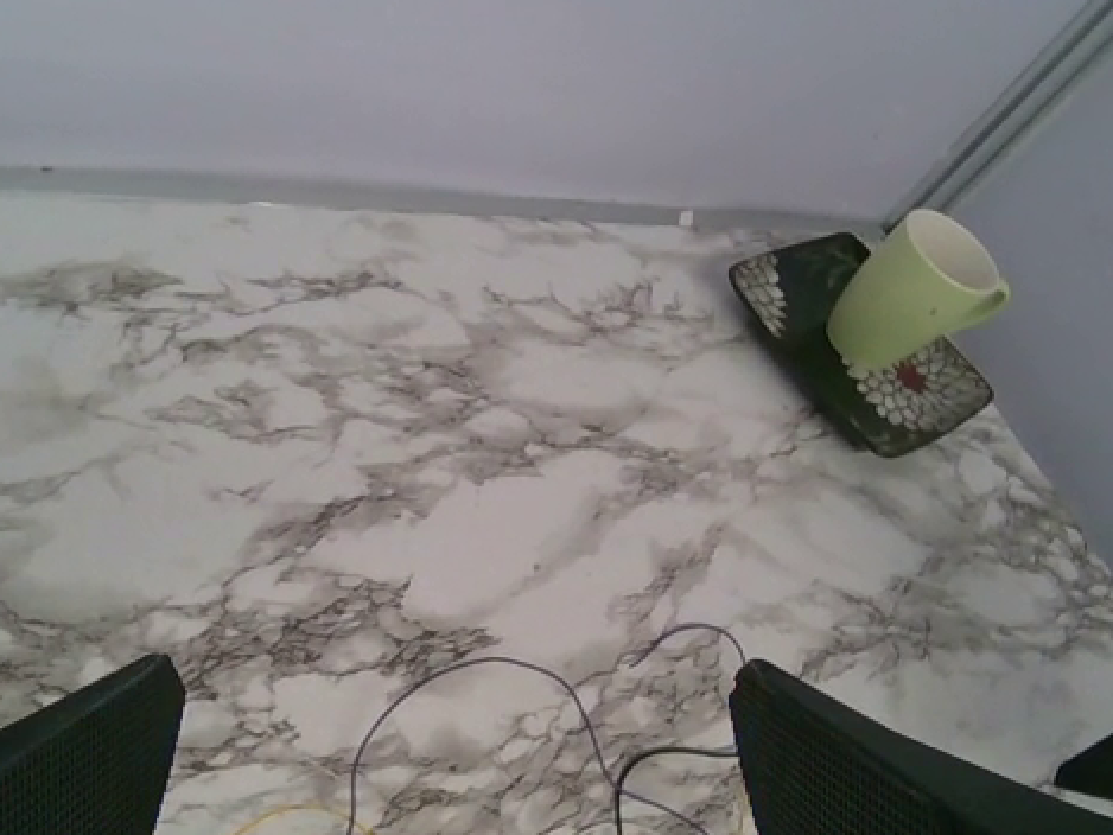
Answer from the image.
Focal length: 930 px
- Depth to the dark patterned tray near column 898, row 409, please.
- 28.6 inches, roughly.
- What's the distance to the pale green cup near column 929, row 283 from the camera position?
- Around 25.6 inches.
- Ignore everything else; how wide is the pale green cup near column 929, row 283?
- That'd be about 3.1 inches.
